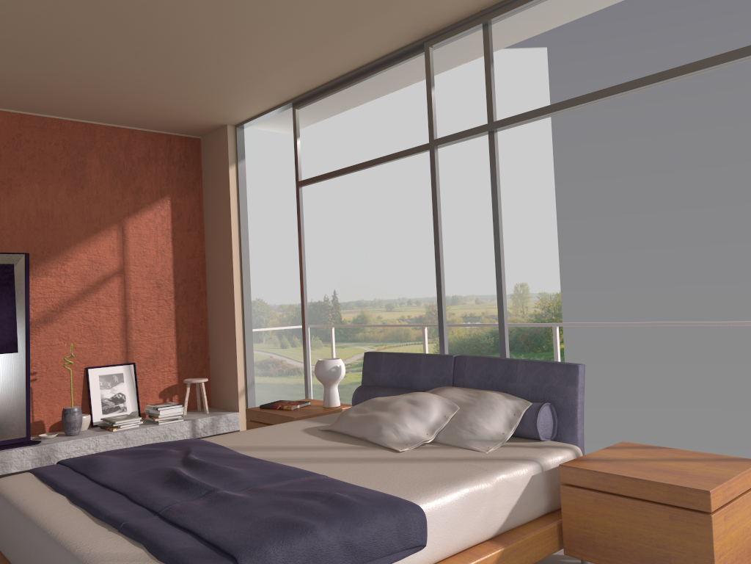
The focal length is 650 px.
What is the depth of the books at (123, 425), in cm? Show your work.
Edge pixels: (98, 426), (143, 423)
Physical size ≈ 41.2 cm
Apparent size = sqrt((143 - 98)^2 + (426 - 423)^2) = 45 px
Depth = focal length * physical size / apparent size = 650 * 41.2 / 45 = 595.1 cm
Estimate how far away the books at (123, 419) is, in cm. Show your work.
Edge pixels: (104, 421), (141, 417)
Physical size ≈ 34.1 cm
Apparent size = sqrt((141 - 104)^2 + (421 - 417)^2) = 37 px
Depth = focal length * physical size / apparent size = 650 * 34.1 / 37 = 599.1 cm
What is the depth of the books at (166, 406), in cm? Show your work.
Edge pixels: (145, 407), (182, 404)
Physical size ≈ 35.7 cm
Apparent size = sqrt((182 - 145)^2 + (407 - 404)^2) = 37 px
Depth = focal length * physical size / apparent size = 650 * 35.7 / 37 = 627.2 cm
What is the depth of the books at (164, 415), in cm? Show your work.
Edge pixels: (147, 416), (183, 415)
Physical size ≈ 34.3 cm
Apparent size = sqrt((183 - 147)^2 + (416 - 415)^2) = 36 px
Depth = focal length * physical size / apparent size = 650 * 34.3 / 36 = 619.3 cm
